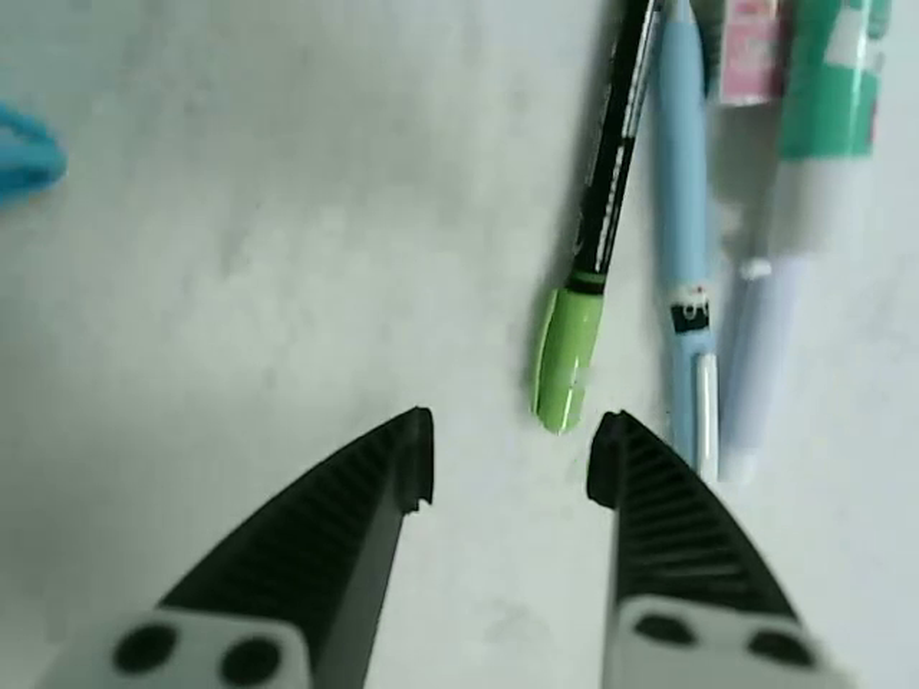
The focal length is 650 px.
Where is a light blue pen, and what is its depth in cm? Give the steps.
Location: (685, 216)
Opposite edges: (657, 243), (708, 241)
Apparent size = sqrt((708 - 657)^2 + (243 - 241)^2) = 51 px
Physical size ≈ 1.4 cm
Distance from the camera = focal length * physical size / apparent size = 650 * 1.4 / 51 = 17.8 cm
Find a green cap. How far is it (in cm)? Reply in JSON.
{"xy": [569, 353], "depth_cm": 18.9}
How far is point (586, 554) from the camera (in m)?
0.212
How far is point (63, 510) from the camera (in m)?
0.202
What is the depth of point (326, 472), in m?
0.114
